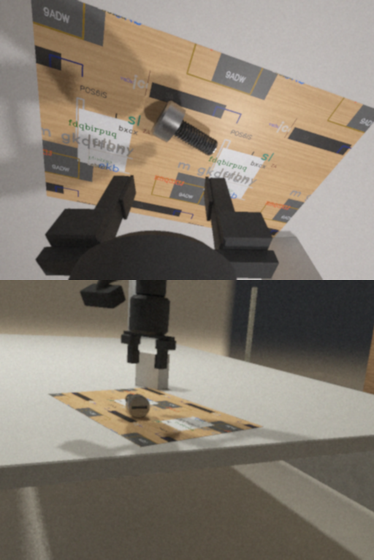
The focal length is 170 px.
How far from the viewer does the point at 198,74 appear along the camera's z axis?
166 millimetres

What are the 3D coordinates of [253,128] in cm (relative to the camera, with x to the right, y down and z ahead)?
(7.5, -1.4, 19.3)

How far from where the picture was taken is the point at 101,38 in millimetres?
151

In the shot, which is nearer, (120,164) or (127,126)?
(127,126)

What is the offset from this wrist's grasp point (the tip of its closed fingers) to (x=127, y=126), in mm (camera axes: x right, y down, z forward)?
(-54, -47, 69)

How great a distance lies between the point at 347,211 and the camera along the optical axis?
260mm

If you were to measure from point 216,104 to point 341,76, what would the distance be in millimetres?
126

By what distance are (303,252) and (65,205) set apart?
36.6 cm

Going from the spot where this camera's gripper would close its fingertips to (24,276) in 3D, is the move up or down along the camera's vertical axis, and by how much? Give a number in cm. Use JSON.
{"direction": "down", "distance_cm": 23.4}

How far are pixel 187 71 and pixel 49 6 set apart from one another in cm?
12.4

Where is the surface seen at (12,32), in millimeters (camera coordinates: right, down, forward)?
(-153, -94, 148)

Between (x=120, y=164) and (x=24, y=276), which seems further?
(x=24, y=276)

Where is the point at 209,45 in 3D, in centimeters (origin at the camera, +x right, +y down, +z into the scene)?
(2.0, -8.7, 15.5)

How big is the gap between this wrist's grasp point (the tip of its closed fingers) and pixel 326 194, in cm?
24.9

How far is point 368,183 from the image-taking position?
0.771ft

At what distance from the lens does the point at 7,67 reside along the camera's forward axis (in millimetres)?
161

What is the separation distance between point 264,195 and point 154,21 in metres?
0.246

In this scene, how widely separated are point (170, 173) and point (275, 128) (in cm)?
13.8

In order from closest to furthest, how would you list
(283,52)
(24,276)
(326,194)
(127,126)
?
(283,52) < (127,126) < (326,194) < (24,276)

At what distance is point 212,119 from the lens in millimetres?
187

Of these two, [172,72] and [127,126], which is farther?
[127,126]

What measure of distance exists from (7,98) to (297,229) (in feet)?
1.390

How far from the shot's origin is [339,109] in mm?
185

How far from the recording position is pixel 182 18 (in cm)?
14.6

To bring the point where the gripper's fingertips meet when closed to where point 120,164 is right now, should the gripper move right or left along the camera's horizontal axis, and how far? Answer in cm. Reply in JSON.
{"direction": "left", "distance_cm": 7.2}

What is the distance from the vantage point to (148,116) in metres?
0.185

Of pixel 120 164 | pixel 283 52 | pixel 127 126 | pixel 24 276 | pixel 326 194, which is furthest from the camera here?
pixel 24 276
